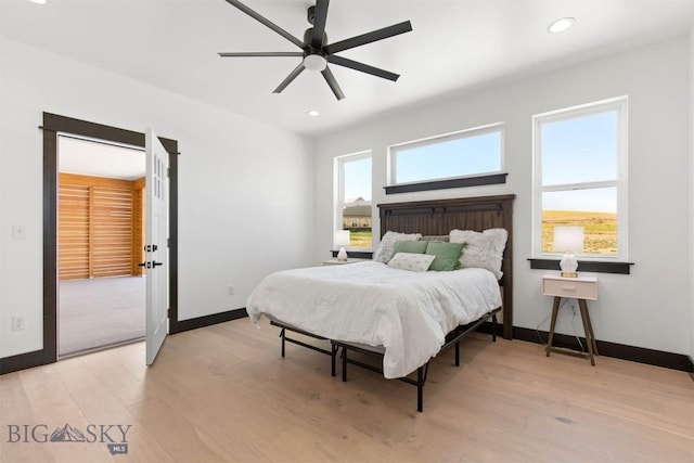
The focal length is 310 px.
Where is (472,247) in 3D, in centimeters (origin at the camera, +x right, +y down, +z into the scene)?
(136, 18, 341)

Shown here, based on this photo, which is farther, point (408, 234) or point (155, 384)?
point (408, 234)

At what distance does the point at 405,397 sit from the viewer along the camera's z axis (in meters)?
2.20

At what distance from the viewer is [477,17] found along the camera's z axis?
2369mm

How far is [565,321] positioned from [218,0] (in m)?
4.10

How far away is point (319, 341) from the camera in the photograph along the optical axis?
3.39 meters

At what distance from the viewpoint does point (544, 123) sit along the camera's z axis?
134 inches

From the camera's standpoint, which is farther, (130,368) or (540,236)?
(540,236)

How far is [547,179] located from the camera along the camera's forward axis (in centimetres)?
338

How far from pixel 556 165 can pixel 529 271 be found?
117cm

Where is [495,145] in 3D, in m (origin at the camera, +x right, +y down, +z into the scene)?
(1.76, -1.02, 3.73)

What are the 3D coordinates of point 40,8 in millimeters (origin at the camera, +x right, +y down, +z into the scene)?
(-2227, -1624, 2279)

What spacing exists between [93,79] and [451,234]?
13.3ft

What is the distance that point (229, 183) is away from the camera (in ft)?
13.9

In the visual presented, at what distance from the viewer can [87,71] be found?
3035 millimetres

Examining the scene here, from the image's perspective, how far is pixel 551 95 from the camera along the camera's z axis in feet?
10.6

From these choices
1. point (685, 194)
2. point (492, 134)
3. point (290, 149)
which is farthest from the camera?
point (290, 149)

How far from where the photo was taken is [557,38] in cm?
263

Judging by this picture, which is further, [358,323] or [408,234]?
[408,234]

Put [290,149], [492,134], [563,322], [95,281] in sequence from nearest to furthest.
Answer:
1. [563,322]
2. [492,134]
3. [290,149]
4. [95,281]

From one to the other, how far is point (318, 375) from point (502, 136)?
3254 mm

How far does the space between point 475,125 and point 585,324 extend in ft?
7.82

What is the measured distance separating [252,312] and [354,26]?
2.54m
